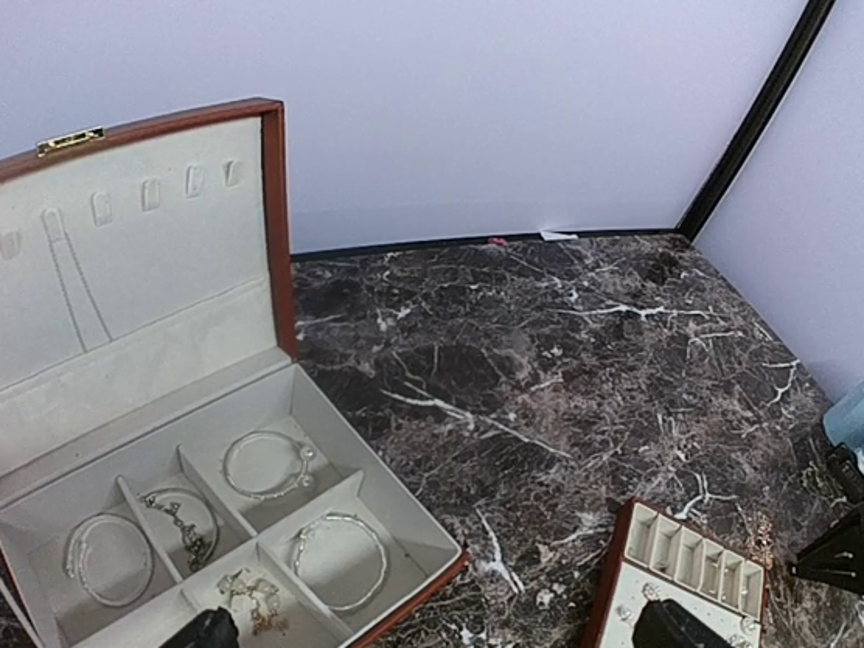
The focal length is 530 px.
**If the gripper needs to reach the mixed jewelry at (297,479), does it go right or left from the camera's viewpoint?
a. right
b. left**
b.

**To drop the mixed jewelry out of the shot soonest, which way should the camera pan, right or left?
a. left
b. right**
b.

